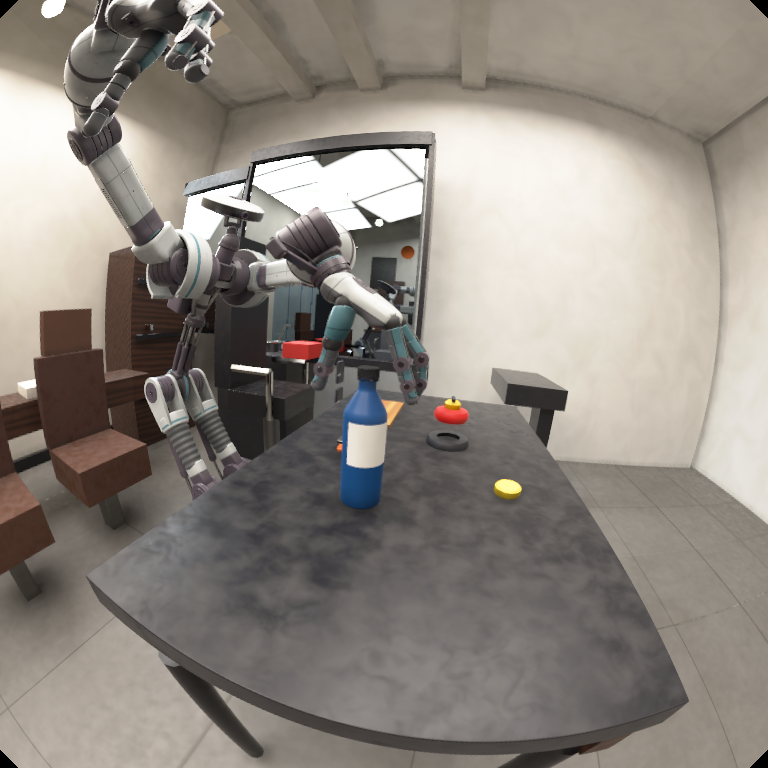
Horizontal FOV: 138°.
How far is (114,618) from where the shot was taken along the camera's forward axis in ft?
2.28

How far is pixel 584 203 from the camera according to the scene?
227.6 centimetres

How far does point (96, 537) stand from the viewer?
107.3 cm

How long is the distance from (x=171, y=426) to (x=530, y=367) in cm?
272.3

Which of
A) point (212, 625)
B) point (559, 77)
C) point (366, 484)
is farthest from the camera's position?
point (559, 77)

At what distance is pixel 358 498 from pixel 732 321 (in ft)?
13.53

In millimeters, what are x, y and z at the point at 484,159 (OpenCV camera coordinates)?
(953, -2128, 2406)

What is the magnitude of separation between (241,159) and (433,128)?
7.329ft

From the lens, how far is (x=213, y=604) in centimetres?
24.5

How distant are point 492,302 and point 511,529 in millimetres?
2539

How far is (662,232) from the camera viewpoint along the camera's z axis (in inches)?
82.95

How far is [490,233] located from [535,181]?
0.75 m

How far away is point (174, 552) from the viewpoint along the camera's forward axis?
0.993ft

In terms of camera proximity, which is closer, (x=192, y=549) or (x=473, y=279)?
(x=192, y=549)

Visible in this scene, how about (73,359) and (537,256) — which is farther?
(537,256)

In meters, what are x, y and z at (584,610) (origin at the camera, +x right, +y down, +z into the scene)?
(0.233, 0.263, 0.253)

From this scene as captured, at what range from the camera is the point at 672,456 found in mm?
2455

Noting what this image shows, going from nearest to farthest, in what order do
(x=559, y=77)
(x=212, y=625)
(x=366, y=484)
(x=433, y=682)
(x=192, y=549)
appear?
(x=433, y=682), (x=212, y=625), (x=192, y=549), (x=366, y=484), (x=559, y=77)

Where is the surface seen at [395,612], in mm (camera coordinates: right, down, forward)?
(12, 240, 276)

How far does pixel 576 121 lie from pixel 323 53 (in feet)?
8.83

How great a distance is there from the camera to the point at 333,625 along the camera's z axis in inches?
9.91

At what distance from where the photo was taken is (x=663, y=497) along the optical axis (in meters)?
1.90

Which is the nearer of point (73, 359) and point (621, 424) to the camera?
point (73, 359)
